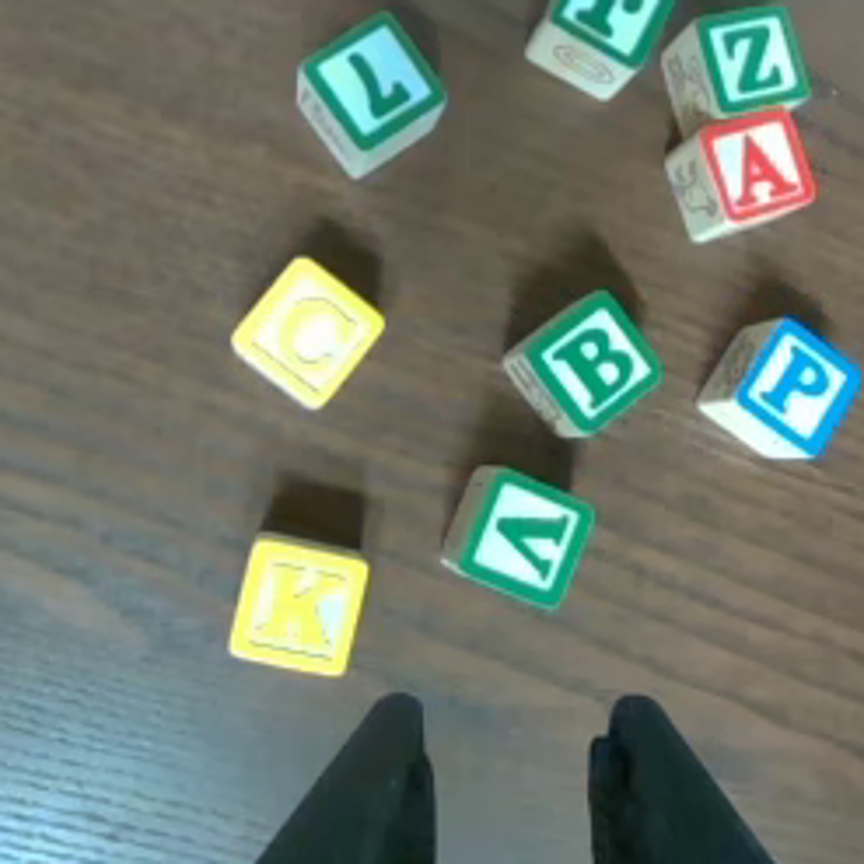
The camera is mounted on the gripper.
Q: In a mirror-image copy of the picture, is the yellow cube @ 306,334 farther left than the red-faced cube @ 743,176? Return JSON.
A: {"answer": "no"}
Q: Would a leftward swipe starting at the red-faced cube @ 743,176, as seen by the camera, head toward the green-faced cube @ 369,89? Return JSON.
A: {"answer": "yes"}
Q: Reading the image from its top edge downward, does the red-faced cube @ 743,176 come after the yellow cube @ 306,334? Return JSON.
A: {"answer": "no"}
